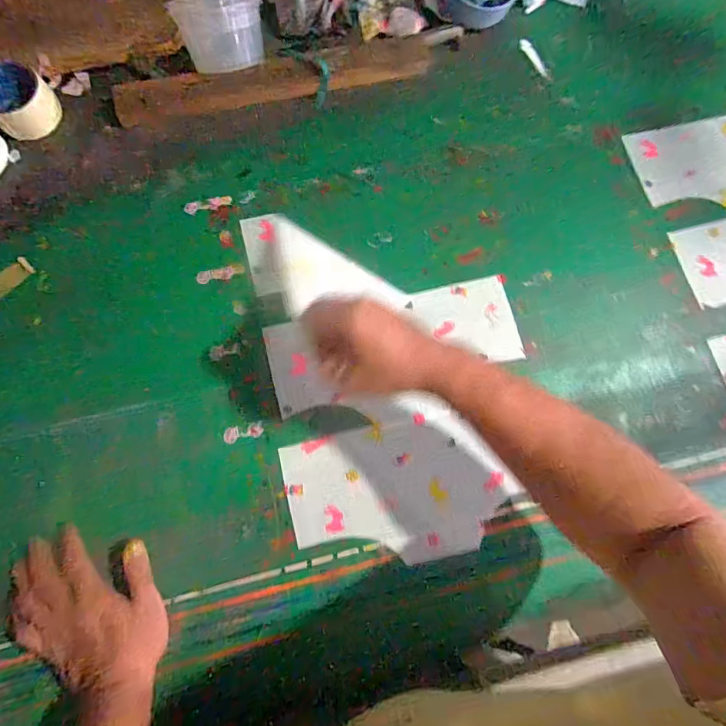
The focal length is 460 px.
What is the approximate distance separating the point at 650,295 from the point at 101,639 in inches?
28.52

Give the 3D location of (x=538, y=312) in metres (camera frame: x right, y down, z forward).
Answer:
(0.223, -0.065, 0.575)

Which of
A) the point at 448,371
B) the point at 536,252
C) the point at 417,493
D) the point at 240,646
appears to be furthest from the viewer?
the point at 536,252

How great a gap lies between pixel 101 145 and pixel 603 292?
704 mm

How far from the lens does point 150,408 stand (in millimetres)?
546

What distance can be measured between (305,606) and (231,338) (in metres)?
0.312

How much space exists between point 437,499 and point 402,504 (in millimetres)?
41

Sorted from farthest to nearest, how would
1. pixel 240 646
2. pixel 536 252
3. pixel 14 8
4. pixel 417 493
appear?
pixel 14 8
pixel 536 252
pixel 417 493
pixel 240 646

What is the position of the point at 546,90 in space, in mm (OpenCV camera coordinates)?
(267, -397, 644)

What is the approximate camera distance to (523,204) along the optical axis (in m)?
0.600

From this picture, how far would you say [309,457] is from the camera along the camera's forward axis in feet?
1.755

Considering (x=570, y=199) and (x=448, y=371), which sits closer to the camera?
(x=448, y=371)

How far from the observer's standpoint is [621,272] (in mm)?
586

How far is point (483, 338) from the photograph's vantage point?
56.6 centimetres

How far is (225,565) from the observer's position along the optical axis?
0.501 meters

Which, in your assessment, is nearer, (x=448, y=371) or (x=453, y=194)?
(x=448, y=371)

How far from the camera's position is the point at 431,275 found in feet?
1.931

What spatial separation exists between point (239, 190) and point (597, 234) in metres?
0.485

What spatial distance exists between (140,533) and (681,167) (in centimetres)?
83.9

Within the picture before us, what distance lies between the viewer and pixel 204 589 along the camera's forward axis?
0.493m

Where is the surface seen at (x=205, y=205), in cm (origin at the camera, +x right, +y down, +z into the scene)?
(-21.0, -21.1, 60.1)

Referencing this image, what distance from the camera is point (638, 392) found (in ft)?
1.806

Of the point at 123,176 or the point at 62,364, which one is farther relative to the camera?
the point at 123,176
